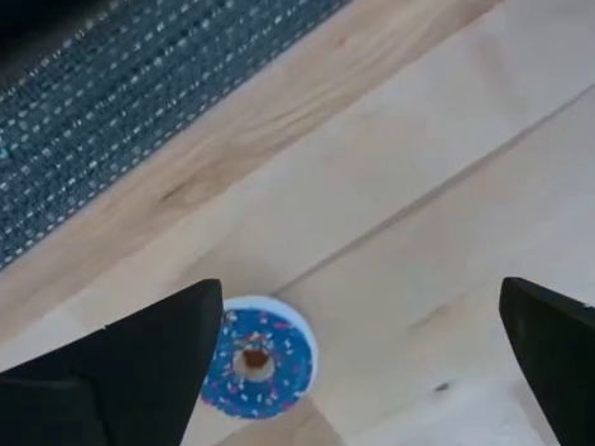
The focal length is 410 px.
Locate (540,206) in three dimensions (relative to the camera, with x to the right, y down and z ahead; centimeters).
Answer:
(9.6, -0.7, 15.5)

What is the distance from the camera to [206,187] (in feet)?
0.51

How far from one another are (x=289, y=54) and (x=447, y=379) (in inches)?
5.78

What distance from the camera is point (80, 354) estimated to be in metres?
0.07

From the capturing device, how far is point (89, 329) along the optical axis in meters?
0.17

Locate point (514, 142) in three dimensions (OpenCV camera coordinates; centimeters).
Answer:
(8.2, -3.1, 14.9)

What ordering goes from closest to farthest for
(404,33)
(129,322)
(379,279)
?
(129,322) → (404,33) → (379,279)

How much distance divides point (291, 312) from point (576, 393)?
10.0 cm

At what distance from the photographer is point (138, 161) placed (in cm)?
15.5

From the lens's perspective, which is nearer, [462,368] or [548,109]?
[548,109]

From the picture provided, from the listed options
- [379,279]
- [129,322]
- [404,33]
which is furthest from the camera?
[379,279]

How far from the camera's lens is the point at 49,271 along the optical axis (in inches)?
6.49

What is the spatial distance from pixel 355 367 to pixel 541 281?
85 millimetres

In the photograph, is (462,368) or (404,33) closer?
(404,33)

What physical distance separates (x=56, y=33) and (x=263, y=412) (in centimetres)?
15.4

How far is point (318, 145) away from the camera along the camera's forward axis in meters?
0.15

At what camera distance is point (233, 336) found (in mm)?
152

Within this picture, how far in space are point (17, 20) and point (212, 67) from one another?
0.07m

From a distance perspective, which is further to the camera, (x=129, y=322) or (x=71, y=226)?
(x=71, y=226)

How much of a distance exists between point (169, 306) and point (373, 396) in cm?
12.0

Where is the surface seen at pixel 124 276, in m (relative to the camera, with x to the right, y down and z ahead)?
(-0.067, 0.021, 0.165)

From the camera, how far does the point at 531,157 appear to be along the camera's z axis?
0.494 ft

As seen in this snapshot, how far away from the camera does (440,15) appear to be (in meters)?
0.14
